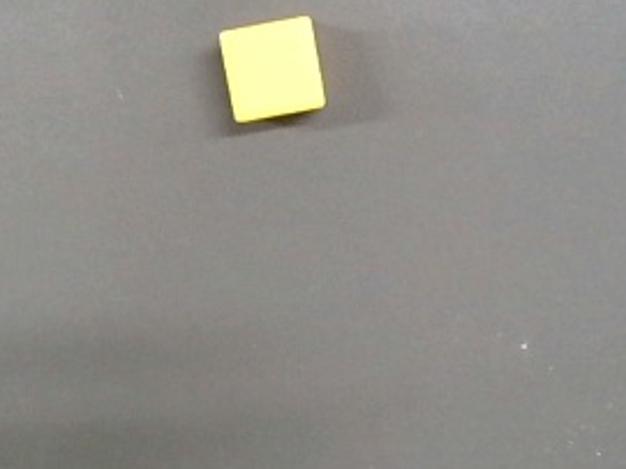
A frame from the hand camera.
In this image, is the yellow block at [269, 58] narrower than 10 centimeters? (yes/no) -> yes
